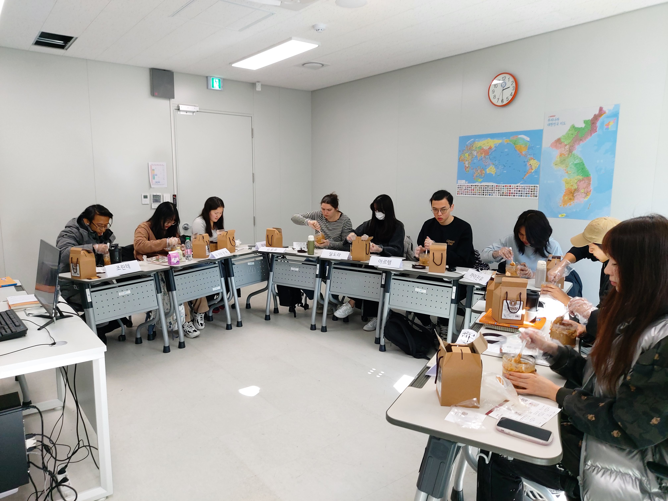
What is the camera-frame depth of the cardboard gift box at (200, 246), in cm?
458.1
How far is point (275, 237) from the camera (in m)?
5.183
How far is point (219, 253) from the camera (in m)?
4.609
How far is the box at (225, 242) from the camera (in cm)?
484.7
